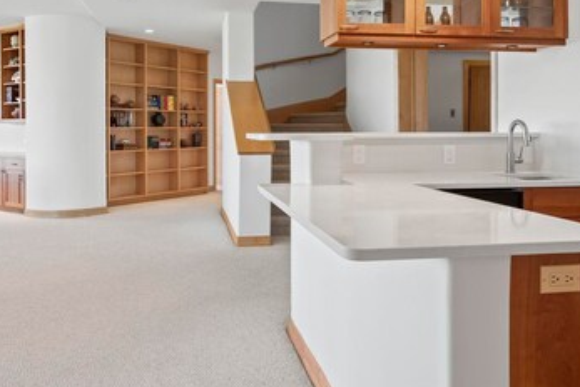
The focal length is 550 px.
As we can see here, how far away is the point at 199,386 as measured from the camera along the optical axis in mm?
2544

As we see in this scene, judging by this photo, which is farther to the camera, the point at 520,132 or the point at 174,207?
the point at 174,207

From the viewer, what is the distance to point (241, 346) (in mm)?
2981

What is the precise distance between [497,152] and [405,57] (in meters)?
2.33

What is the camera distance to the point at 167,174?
882 cm

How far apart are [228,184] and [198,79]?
3.73 meters

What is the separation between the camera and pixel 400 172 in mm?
3346

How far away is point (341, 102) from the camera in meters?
8.93

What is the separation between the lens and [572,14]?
308 centimetres

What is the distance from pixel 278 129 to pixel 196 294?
14.5 ft

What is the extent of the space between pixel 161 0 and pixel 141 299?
334cm

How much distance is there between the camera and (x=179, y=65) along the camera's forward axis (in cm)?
876

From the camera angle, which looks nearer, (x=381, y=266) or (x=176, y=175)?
(x=381, y=266)

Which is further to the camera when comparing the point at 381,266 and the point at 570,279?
the point at 381,266

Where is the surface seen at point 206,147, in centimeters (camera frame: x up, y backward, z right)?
(81, -941, -145)

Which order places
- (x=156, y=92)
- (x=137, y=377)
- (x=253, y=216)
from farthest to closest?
(x=156, y=92)
(x=253, y=216)
(x=137, y=377)

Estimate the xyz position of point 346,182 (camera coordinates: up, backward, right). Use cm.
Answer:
(6, -275, 28)

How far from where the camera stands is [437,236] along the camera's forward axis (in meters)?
1.32

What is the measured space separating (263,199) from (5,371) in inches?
117

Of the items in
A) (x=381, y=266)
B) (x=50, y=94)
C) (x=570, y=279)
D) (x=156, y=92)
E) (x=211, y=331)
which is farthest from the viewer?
(x=156, y=92)

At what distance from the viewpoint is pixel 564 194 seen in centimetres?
282

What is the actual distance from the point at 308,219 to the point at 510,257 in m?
0.53

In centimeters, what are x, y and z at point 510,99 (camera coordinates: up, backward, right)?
(64, -366, 149)
